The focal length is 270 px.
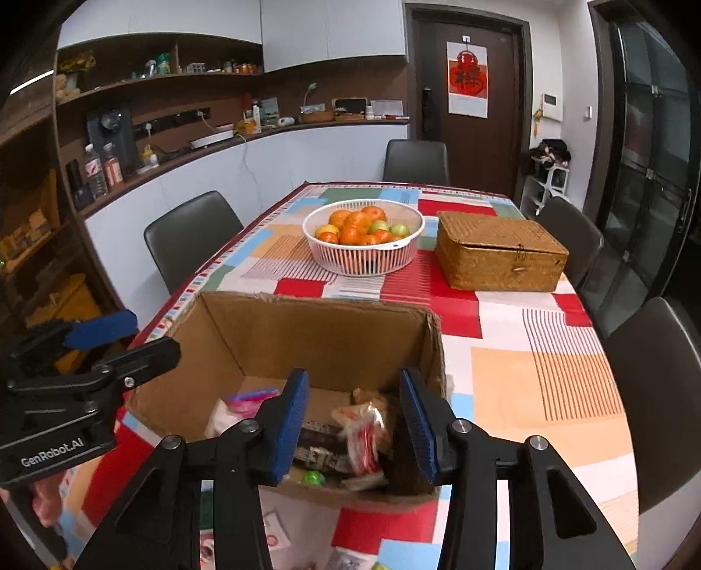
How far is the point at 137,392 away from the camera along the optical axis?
157 millimetres

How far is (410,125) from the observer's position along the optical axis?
1.62m

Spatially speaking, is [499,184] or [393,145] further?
[499,184]

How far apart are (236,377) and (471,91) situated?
7.912 ft

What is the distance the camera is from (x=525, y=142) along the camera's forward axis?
1.53 metres

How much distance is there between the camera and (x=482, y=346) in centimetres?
36.5

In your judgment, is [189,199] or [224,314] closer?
[224,314]

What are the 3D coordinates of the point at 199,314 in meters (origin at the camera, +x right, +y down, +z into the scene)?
(-0.160, 0.012, 0.245)

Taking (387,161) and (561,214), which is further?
(387,161)

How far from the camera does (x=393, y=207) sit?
0.63 m

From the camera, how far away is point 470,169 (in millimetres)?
1975

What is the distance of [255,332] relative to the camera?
267mm

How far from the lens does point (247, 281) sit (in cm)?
52.1

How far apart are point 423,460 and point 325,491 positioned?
7.3cm

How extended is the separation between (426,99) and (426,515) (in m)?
2.42

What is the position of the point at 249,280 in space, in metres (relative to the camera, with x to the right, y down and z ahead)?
(-0.216, -0.044, 0.523)

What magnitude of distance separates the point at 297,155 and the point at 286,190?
28.3cm
